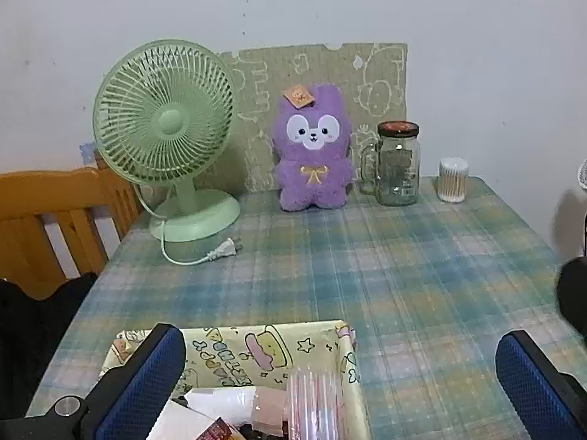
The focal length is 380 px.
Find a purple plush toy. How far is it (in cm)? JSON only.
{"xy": [315, 172], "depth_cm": 63.3}
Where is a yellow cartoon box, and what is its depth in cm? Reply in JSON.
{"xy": [261, 353], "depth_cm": 28.5}
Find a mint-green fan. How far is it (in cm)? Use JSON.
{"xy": [163, 106], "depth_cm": 44.7}
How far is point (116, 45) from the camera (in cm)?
56.8
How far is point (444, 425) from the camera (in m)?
0.292
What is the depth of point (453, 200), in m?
0.677
